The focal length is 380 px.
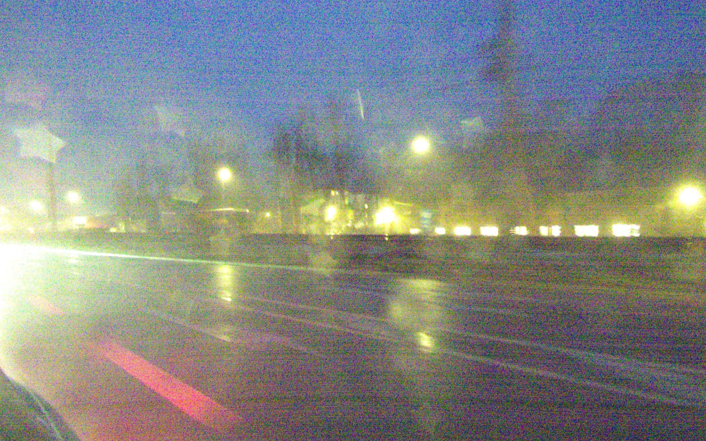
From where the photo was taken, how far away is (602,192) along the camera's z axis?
56.6 metres

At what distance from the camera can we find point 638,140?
3626 centimetres

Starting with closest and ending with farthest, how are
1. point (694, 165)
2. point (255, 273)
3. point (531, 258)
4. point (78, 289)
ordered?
1. point (78, 289)
2. point (531, 258)
3. point (255, 273)
4. point (694, 165)

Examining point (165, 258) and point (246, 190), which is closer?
point (165, 258)

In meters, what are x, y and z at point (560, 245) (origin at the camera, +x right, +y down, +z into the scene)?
(7.23, 0.84, 13.41)

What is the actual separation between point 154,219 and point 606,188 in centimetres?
7623

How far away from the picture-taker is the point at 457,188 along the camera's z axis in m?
48.9

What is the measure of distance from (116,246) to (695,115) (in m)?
47.2

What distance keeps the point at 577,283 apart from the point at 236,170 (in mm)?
69837

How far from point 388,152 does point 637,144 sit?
2888 centimetres

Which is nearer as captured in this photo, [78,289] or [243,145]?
[78,289]

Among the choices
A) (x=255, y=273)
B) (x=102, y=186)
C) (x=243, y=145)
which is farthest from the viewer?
(x=243, y=145)

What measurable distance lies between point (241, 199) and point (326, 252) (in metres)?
61.1

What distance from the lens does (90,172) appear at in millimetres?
46720

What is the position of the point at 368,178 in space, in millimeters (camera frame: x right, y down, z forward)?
(2439, -6512, 61170)

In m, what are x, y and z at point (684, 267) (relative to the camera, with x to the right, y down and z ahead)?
(7.66, 1.05, 8.94)

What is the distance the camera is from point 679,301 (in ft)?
26.0

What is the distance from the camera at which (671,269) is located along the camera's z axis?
9151 mm

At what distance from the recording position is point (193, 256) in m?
19.4

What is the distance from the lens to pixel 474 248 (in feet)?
48.0

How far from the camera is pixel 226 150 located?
7153 cm

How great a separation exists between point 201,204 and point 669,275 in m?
80.8

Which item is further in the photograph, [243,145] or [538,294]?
[243,145]
